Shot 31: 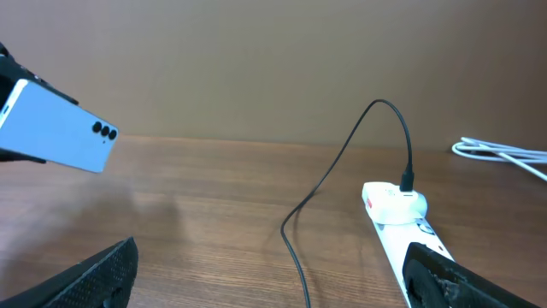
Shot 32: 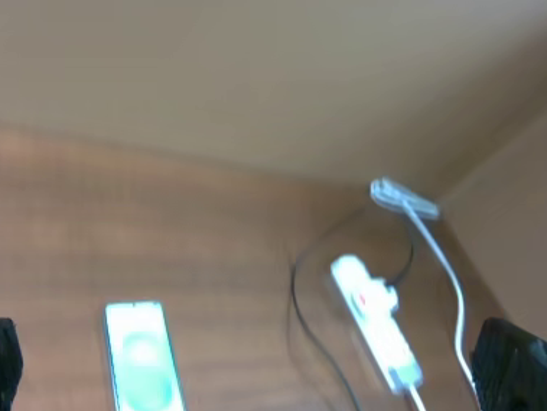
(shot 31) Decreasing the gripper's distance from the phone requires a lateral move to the left.
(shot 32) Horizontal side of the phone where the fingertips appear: right
